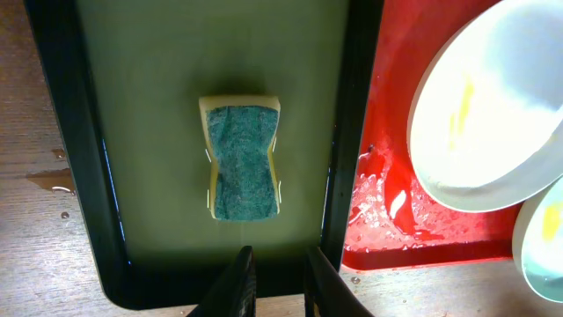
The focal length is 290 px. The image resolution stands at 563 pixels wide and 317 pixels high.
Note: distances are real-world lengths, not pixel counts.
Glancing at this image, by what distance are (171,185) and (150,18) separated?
0.121m

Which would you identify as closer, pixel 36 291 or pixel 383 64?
pixel 383 64

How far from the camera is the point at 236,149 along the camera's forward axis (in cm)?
19.9

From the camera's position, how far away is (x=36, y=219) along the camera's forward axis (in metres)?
0.226

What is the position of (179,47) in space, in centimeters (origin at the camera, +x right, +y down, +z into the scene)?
(-6.9, -7.5, 19.1)

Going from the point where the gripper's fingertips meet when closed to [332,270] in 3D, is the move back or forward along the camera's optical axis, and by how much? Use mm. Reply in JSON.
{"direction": "back", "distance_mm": 21}

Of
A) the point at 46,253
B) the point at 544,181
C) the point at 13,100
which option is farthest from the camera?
the point at 544,181

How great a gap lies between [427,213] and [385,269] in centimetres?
7.2

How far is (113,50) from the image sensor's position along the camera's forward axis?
0.607ft

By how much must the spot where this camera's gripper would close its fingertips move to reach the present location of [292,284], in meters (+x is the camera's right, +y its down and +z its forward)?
(0.010, 0.079, 0.161)

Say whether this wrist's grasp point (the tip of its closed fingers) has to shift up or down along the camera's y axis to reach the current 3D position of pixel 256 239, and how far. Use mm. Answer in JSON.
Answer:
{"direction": "down", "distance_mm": 40}

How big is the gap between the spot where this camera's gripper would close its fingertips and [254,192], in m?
0.120

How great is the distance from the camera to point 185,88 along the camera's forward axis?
202 millimetres

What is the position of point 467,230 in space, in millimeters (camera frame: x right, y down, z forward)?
(199, 77, 305)

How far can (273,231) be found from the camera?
26.2 cm

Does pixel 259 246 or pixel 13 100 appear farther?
pixel 259 246

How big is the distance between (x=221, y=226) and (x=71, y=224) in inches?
4.77

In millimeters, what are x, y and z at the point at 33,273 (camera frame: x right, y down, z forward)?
(-216, 99, 245)

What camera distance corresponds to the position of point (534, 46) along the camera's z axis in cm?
22.8

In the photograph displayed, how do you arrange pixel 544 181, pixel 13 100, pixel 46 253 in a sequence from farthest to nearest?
pixel 544 181 → pixel 46 253 → pixel 13 100

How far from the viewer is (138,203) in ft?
0.756

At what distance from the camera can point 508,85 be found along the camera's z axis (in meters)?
0.241

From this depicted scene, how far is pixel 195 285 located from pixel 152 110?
0.508 feet

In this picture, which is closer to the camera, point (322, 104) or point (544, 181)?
point (322, 104)

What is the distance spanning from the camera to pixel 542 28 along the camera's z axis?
0.222m

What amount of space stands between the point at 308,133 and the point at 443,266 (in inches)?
8.64

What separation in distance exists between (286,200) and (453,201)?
0.160 m
